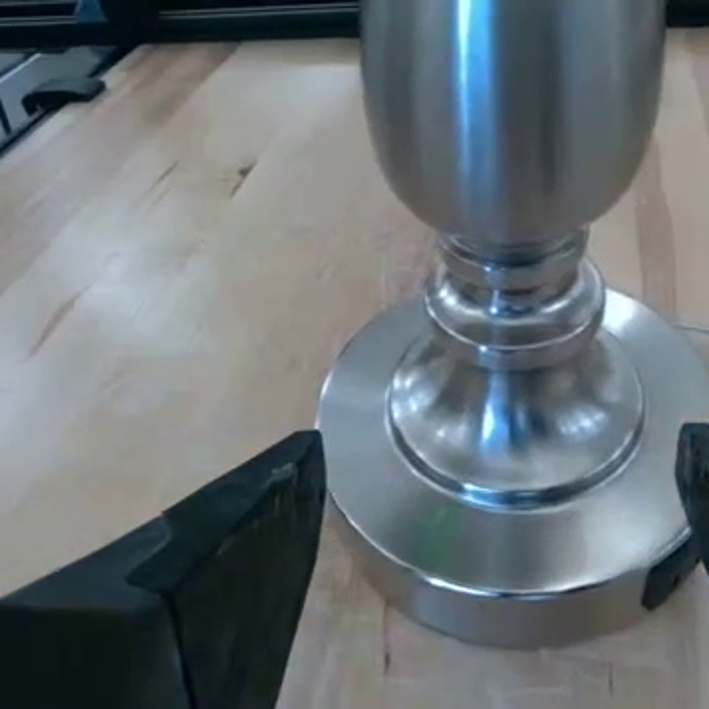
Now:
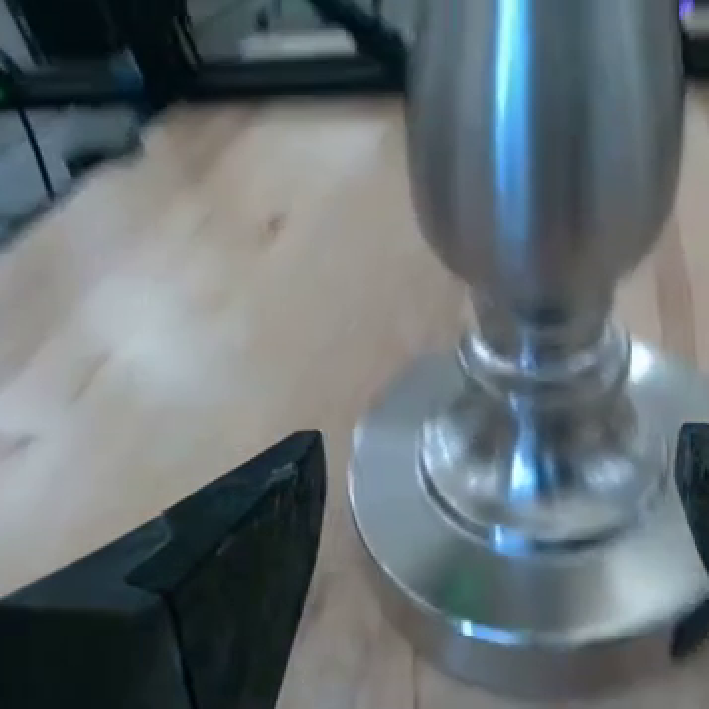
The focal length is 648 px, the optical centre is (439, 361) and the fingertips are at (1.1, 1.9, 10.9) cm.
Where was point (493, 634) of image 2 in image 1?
[465, 585]
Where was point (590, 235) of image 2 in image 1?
[563, 176]
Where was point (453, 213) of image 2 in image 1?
[415, 158]
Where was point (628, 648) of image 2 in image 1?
[600, 597]
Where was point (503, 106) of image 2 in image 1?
[465, 45]
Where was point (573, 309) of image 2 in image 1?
[544, 255]
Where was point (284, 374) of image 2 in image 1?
[253, 325]
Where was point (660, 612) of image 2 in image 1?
[634, 562]
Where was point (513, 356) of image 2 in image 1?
[482, 305]
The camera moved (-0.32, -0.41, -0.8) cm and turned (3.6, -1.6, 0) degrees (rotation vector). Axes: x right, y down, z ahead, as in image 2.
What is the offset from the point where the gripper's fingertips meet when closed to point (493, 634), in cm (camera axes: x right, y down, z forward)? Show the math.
Same point in image 1: (465, 585)
Lens distortion: small
Corrected for the turn = (465, 585) rotated by (-3.6, 1.6, 0) degrees = (484, 632)
Shift in x = 484 - 493 = -9 px, too small to triangulate
Depth ~ 16.6 cm
Right of the camera = (x - centre x) * depth / focal length = (493 - 439) * 16.6 / 648 = 1.4 cm
Down from the camera = (y - centre y) * depth / focal length = (634 - 361) * 16.6 / 648 = 7.0 cm
Offset = (right, down, depth) - fingertips = (1.4, 7.0, 16.6) - (1.1, 1.9, 10.9) = (0.3, 5.1, 5.7) cm
Between the fingers? no
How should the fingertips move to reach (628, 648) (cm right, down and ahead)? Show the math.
Same point in image 1: (600, 597)
Lens distortion: small
Corrected for the turn = (600, 597) rotated by (-3.6, 1.6, 0) degrees = (624, 646)
Shift in x = 624 - 628 = -4 px, too small to triangulate
Depth ~ 16.5 cm
Right of the camera = (x - centre x) * depth / focal length = (628 - 439) * 16.5 / 648 = 4.8 cm
Down from the camera = (y - centre y) * depth / focal length = (648 - 361) * 16.5 / 648 = 7.3 cm
Offset = (right, down, depth) - fingertips = (4.8, 7.3, 16.5) - (1.1, 1.9, 10.9) = (3.7, 5.4, 5.6) cm
Between the fingers? no
